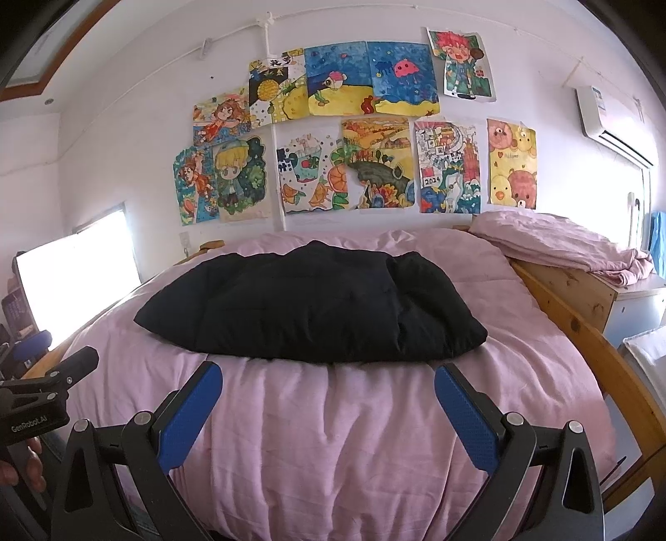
the spot at pixel (410, 234) minus the spot at pixel (386, 399) depth ... 0.589 m.
the spot at pixel (456, 228) minus the spot at pixel (403, 441) depth ... 0.649 m.
the spot at pixel (145, 131) minus the spot at pixel (522, 132) depth ... 0.174 m.
depth at the spot at pixel (426, 152) ... 0.812 m.
spatial distance the spot at pixel (522, 132) to the spot at pixel (386, 399) ... 1.156 m.
range the spot at pixel (145, 131) to the spot at pixel (426, 152) ... 1.330 m.
